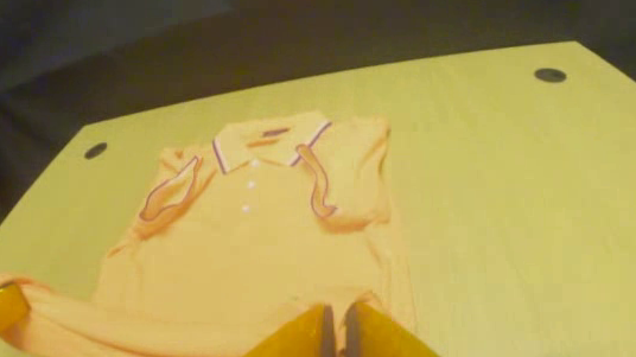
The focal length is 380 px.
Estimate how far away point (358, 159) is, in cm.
42.8
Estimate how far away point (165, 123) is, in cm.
64.9
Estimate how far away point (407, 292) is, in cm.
28.1
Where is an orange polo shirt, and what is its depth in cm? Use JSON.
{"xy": [258, 240], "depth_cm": 35.7}
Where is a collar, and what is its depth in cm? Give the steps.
Position in the image: (294, 131)
Opposite edges: (213, 151), (318, 135)
Size in the image = sqrt((318 - 213)^2 + (151 - 135)^2) = 106 px
Actual size: about 15.1 cm
Distance from the camera = focal length * actual size / size in the image = 380 * 15.1 / 106 = 54.1 cm
